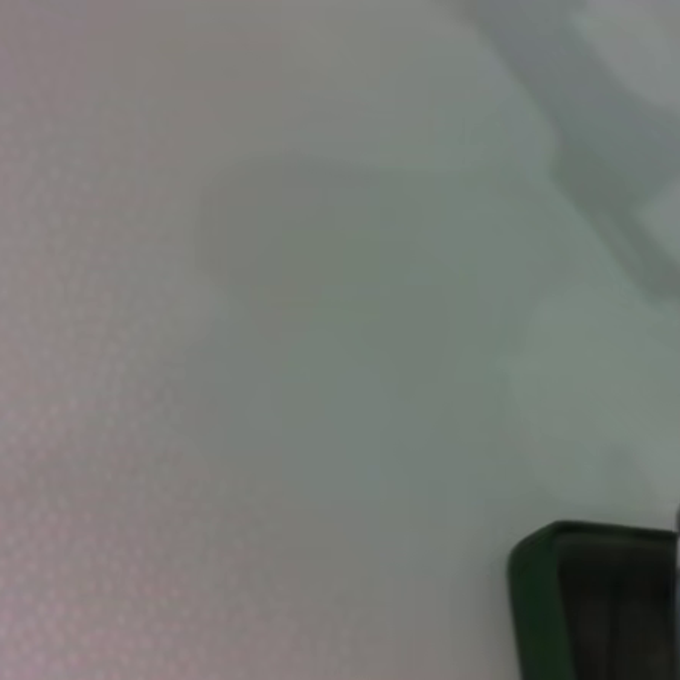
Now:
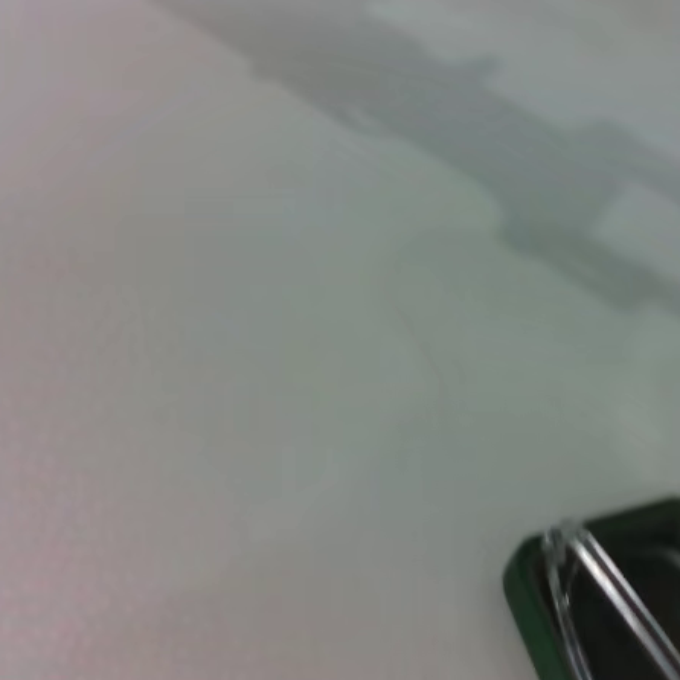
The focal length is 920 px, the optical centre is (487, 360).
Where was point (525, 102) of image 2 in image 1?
[613, 67]
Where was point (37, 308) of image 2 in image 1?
[56, 44]
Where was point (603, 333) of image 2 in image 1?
[642, 332]
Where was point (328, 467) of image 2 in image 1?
[344, 364]
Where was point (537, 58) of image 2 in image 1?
[632, 30]
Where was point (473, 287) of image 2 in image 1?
[530, 231]
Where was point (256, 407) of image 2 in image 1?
[281, 265]
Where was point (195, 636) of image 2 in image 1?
[149, 507]
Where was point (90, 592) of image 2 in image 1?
[34, 407]
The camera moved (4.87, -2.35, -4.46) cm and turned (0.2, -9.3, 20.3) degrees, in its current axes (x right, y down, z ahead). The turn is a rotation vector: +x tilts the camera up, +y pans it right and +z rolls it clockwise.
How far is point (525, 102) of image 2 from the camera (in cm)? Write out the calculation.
Match in image 1: (613, 67)
Lens distortion: small
Corrected for the turn = (613, 67) rotated by (-0.2, 9.3, -20.3) degrees = (653, 10)
Parallax in x = 653 - 525 = 128 px
Pixels from centre = 653 - 487 = 166 px
Depth = (focal length * move right - pixels from centre * move ahead) / parallax = (920 * 4.87 - 166 * (-4.46)) / 128 = (4480.4 - (-740.36)) / 128 = 5220.76 / 128 = 40.8 cm
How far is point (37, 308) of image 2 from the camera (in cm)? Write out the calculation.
Match in image 1: (56, 44)
Lens distortion: small
Corrected for the turn = (56, 44) rotated by (-0.2, 9.3, -20.3) degrees = (150, 201)
Parallax in x = 150 - 37 = 113 px
Pixels from centre = 150 - 487 = -337 px
Depth = (focal length * move right - pixels from centre * move ahead) / parallax = (920 * 4.87 - (-337) * (-4.46)) / 113 = (4480.4 - 1503.02) / 113 = 2977.38 / 113 = 26.3 cm
